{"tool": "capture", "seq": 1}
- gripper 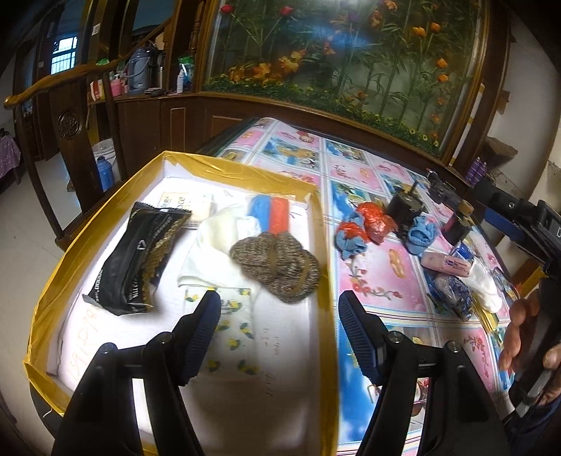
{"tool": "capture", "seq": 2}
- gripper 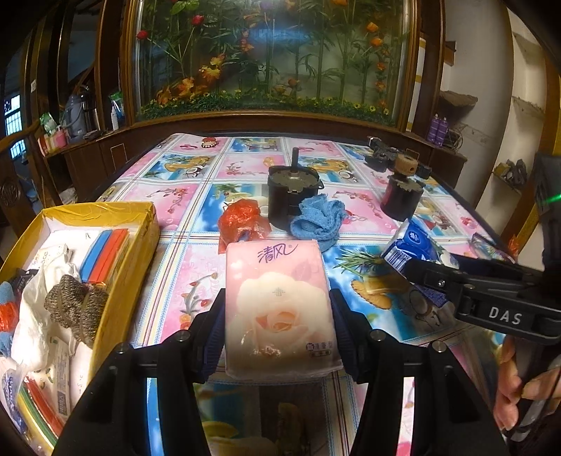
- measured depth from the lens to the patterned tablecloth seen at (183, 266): 8.2 in.
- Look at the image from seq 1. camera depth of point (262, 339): 6.7 in.
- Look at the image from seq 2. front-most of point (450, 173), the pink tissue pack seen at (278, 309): The pink tissue pack seen at (278, 309).
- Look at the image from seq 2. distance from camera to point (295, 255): 4.9 in.
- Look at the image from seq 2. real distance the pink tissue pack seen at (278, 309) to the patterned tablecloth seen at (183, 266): 5.8 in.
